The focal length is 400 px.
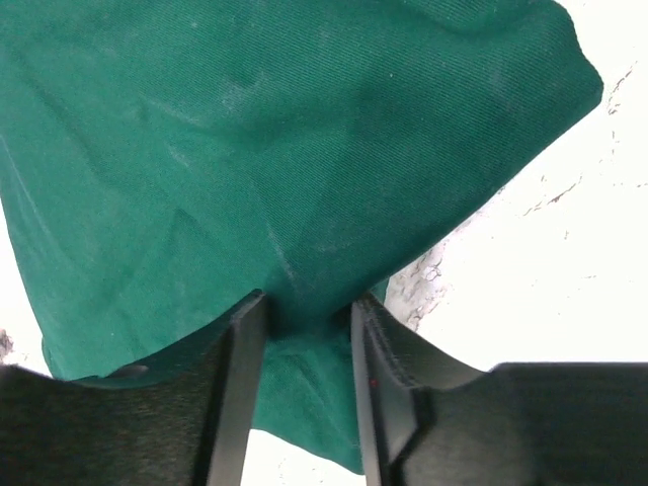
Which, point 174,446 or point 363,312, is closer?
point 174,446

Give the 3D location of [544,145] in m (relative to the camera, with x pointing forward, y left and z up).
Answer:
(0.108, -0.059, 0.028)

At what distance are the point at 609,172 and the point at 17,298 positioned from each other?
0.41m

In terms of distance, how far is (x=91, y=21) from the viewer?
0.442 feet

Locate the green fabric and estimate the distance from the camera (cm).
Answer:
[304, 324], 14.4 cm

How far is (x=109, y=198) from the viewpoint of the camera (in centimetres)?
16.6

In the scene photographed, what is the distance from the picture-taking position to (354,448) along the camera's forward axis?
0.17 meters

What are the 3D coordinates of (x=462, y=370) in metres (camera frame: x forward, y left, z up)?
(0.073, -0.025, -0.023)

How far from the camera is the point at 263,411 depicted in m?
0.18

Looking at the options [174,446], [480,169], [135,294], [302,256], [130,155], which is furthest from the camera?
[135,294]

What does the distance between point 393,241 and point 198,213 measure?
0.08 meters

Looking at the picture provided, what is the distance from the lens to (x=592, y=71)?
99mm

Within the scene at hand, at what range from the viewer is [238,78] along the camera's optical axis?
0.12 metres

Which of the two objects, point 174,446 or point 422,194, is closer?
point 174,446

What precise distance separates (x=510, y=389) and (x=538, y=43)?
9.6 cm

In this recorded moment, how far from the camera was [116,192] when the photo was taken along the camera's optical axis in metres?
0.17

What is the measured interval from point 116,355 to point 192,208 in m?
0.10

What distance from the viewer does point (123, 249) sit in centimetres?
17.5
